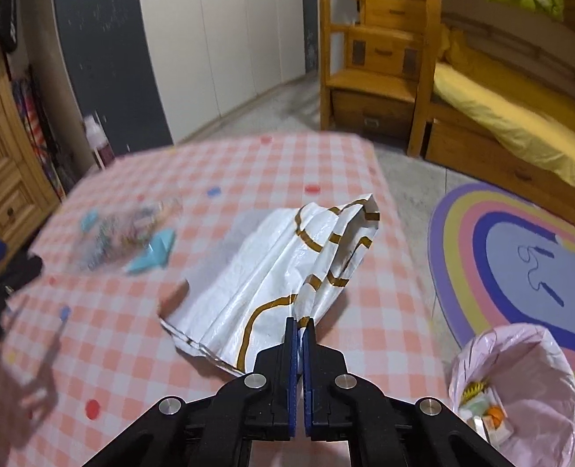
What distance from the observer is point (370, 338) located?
150 millimetres

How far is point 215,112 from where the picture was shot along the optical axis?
1416 millimetres

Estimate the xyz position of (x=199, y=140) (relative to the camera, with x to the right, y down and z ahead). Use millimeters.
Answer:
(-479, -512, 1377)

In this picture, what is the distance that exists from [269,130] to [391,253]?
4.368 feet

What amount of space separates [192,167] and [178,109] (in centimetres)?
110.8

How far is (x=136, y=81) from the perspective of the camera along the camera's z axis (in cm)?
88.9

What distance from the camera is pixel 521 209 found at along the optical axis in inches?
33.25

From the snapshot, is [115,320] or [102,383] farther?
[115,320]

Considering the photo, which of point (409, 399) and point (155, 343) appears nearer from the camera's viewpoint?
point (409, 399)

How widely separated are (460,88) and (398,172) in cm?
46.2

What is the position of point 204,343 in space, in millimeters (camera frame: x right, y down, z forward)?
(-46, 59, 136)

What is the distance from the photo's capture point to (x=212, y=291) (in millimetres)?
168

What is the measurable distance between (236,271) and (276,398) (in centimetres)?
11.2

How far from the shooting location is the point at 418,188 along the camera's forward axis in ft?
3.104

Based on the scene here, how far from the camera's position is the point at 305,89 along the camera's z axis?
1.945m

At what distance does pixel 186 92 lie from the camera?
1179 mm

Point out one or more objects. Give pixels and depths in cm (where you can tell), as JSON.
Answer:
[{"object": "pink liner", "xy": [530, 402]}, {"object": "checked tablecloth", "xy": [128, 341], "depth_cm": 15.6}]

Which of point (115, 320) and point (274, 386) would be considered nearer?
point (274, 386)
